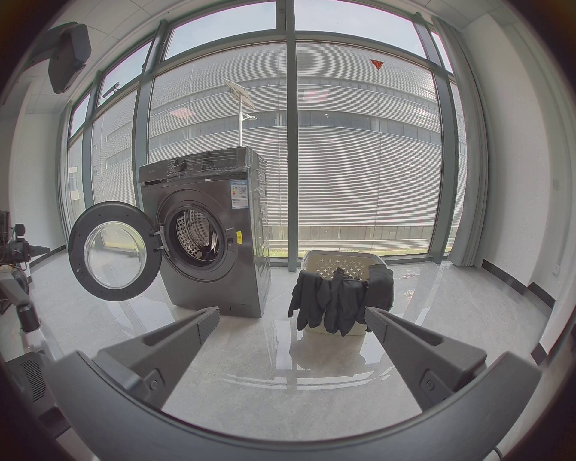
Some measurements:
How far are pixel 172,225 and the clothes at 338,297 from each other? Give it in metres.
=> approx. 0.822 metres
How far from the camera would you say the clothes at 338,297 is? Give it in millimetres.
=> approx. 542 millimetres
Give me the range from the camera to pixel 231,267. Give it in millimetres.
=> approx. 678 millimetres
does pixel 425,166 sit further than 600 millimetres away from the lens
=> yes
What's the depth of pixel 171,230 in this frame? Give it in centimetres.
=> approx. 66.7 centimetres
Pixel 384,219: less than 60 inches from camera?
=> yes
